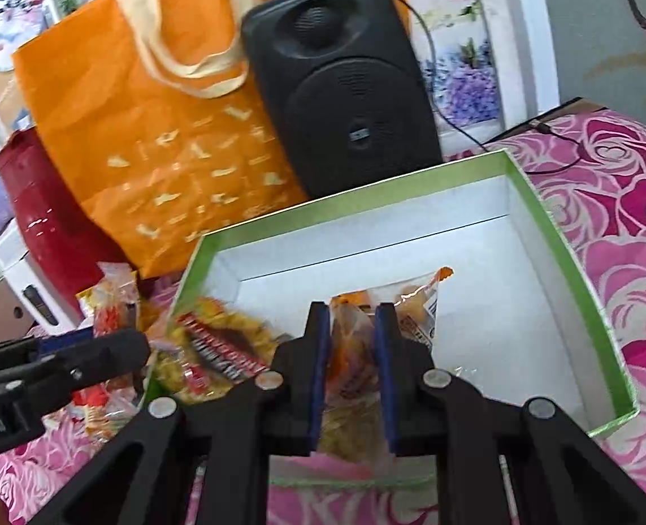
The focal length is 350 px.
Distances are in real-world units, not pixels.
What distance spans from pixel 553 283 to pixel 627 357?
2.97 inches

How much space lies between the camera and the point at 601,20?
10.48 inches

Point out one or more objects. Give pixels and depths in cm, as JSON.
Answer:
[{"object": "red bag", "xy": [50, 231], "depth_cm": 33.7}]

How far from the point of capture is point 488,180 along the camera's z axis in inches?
9.63

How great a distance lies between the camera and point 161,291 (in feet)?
1.384

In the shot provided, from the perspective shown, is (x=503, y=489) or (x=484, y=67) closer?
(x=503, y=489)

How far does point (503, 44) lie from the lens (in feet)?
1.026

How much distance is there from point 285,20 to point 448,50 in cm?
22.9

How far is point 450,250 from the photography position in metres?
0.274

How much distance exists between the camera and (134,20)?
0.742ft

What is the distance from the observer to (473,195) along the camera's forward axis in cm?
25.6

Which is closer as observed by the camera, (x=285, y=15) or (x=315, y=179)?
(x=285, y=15)

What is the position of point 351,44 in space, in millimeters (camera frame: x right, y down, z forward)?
(18, -151, 207)

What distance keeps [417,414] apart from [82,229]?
0.436m

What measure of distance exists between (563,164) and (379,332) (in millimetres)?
312

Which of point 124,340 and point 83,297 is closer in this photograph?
point 124,340

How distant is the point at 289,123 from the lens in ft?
0.801

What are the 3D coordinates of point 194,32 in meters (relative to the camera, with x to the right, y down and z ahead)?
(-0.130, -0.216, 0.265)
